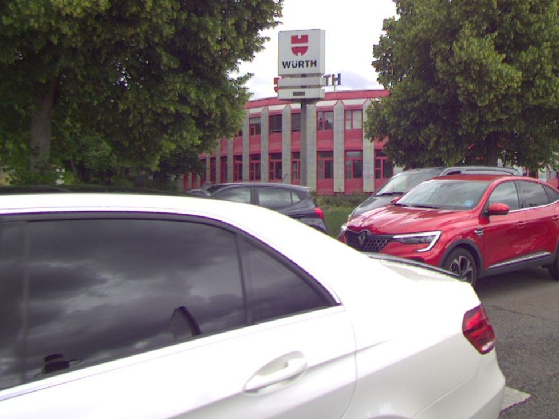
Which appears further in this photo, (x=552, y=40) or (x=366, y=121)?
(x=366, y=121)

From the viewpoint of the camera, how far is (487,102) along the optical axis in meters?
15.6

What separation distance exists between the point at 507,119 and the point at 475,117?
4.09ft

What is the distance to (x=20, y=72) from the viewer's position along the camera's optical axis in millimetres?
11530

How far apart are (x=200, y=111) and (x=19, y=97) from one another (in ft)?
11.6

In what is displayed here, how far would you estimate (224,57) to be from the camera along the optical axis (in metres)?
11.8

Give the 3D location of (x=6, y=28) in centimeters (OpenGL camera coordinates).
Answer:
(-492, 317, -1059)

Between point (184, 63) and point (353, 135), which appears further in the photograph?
point (353, 135)

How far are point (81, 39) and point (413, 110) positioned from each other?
465 inches

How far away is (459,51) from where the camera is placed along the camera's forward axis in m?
15.8

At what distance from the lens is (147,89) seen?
11550 millimetres

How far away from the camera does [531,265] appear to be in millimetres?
7685

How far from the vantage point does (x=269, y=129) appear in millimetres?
43138

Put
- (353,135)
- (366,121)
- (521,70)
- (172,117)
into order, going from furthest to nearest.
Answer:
1. (353,135)
2. (366,121)
3. (521,70)
4. (172,117)

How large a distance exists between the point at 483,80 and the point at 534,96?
1892 mm

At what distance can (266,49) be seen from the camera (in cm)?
1216

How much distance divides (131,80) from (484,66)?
31.8 feet

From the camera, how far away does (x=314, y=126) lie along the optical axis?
40763 mm

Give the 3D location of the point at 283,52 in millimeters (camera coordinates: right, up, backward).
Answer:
(217, 7248, -26901)

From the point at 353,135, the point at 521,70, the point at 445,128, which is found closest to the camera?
the point at 521,70

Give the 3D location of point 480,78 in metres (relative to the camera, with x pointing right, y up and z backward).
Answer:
(5.73, 3.58, -15.60)

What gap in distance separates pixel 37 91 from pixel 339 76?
102 ft

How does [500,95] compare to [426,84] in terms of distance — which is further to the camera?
[426,84]
